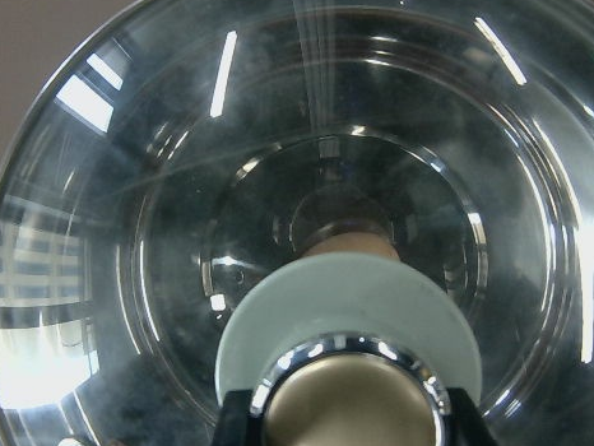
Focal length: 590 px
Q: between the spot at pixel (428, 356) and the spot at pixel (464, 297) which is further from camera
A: The spot at pixel (464, 297).
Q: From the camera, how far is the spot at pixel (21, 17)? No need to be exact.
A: 31 cm.
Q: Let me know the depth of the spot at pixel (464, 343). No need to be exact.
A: 16 cm.
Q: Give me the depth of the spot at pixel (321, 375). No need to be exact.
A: 14 cm.
